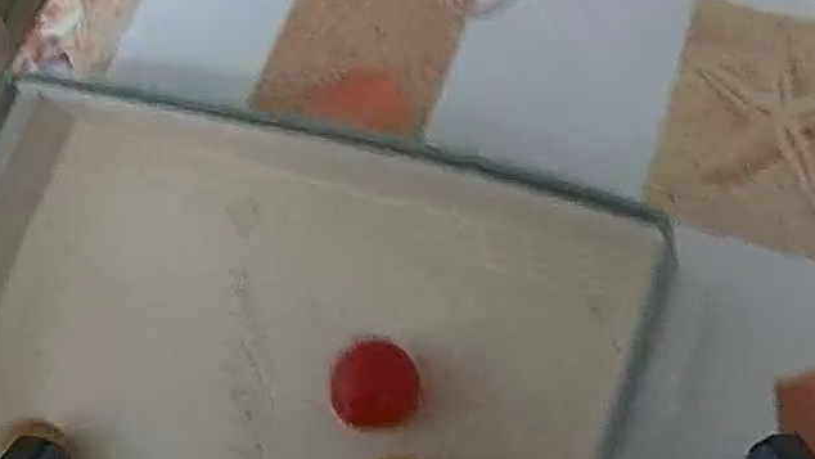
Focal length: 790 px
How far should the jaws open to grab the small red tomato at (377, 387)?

0.021 metres

